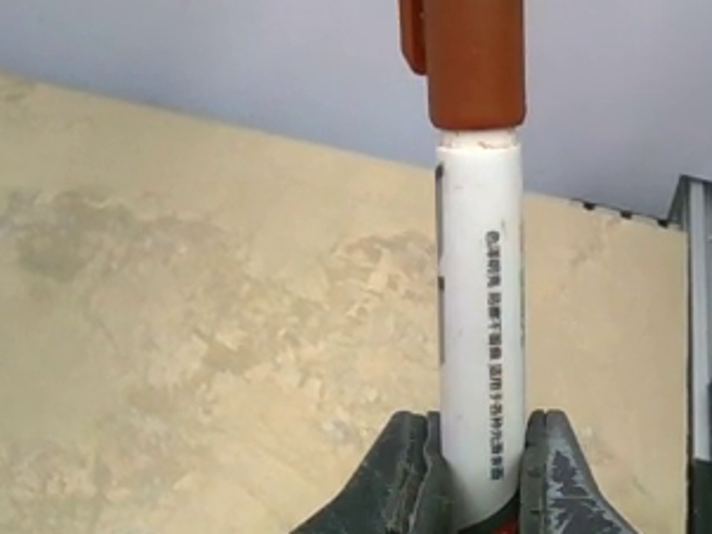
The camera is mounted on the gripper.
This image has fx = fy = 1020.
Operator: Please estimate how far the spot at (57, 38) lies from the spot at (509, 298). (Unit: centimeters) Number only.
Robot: 76.2
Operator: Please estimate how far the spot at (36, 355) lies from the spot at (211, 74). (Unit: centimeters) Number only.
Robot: 28.3
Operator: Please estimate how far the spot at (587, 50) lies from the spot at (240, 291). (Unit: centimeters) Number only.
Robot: 29.6
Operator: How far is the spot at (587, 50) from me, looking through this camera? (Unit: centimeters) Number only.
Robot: 71.3
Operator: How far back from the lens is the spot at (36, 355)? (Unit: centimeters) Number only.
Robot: 61.0
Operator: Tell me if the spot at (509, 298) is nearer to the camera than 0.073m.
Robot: No
